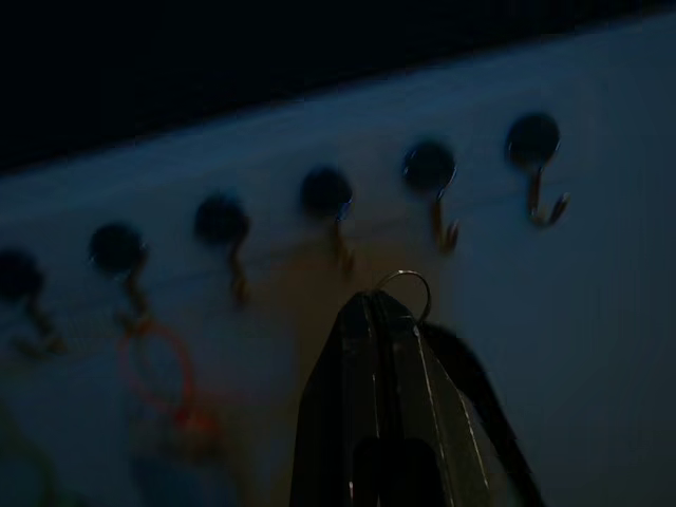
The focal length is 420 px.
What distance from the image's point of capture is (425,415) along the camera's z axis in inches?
2.79

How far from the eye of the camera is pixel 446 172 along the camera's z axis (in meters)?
0.160

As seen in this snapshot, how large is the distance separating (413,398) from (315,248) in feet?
0.306

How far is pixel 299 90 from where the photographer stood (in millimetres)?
158

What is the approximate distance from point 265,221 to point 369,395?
0.318 feet

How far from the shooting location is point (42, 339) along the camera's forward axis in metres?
0.163

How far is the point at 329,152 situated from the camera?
0.158 metres

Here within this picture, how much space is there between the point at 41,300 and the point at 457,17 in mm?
190

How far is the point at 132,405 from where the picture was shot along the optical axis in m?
0.170

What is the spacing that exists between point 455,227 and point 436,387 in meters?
0.095

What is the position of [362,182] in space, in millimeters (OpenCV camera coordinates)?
(9, -28, 159)

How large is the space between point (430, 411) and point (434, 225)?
99 mm

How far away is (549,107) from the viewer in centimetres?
15.9

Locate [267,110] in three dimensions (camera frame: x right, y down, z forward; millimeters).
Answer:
(-27, -54, 157)

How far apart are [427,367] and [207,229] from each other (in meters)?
0.107

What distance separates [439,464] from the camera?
2.56 inches

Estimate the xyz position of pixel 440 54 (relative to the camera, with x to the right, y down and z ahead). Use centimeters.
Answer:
(3.8, -7.6, 15.8)

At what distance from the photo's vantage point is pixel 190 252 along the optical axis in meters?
0.160
